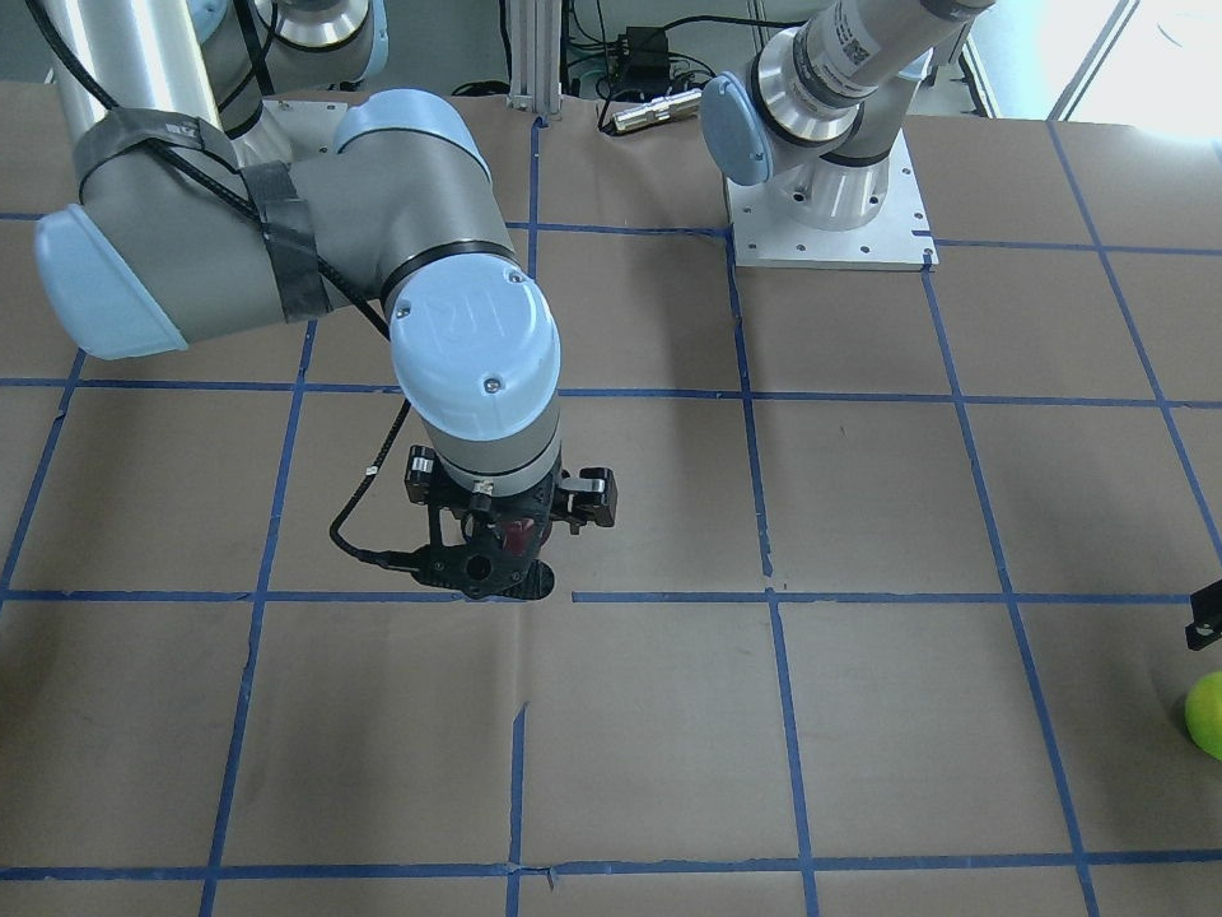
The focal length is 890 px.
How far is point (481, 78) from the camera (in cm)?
222.9
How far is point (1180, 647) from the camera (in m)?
0.862
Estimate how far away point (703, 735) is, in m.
0.798
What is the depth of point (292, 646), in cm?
82.1
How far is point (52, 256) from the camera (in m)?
0.411
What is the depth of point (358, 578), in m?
0.856
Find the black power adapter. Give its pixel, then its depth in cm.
(639, 57), 228.6 cm
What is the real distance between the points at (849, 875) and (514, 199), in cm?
82.7
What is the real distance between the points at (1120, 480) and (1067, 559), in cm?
12.2
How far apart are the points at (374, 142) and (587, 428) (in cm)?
52.1
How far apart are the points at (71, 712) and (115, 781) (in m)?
0.077
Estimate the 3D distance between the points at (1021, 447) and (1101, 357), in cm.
18.0
